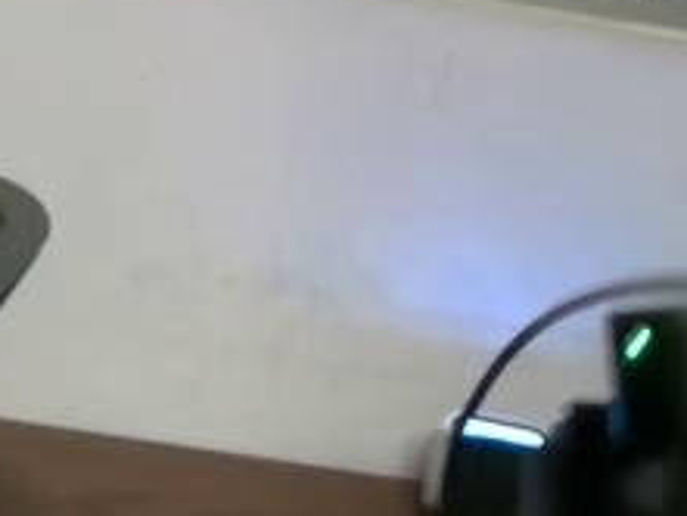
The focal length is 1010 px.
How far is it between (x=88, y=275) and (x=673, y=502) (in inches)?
16.99

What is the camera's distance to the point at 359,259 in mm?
724

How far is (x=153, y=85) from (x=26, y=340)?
0.21 metres

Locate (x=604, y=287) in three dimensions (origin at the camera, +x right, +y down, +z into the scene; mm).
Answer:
(177, 23, 746)

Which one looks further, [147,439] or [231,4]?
[147,439]

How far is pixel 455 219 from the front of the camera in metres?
0.72

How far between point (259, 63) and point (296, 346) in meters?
0.20

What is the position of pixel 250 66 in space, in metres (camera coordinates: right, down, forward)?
(-0.063, -0.123, 0.671)

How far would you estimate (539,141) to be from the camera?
705 mm

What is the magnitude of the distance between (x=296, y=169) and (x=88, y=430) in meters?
0.26

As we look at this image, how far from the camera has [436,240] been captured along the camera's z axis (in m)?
0.72

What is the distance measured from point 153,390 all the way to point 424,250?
22.3 cm

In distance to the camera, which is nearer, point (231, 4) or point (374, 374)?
point (231, 4)

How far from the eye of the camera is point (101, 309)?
0.72m

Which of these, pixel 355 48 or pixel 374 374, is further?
pixel 374 374

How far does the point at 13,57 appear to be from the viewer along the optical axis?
2.150ft

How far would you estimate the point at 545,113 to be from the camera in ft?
2.29

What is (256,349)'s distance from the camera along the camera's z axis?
2.435 ft

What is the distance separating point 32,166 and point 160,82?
0.348 ft

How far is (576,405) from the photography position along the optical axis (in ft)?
1.74

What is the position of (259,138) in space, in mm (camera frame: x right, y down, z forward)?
(-59, -79, 688)
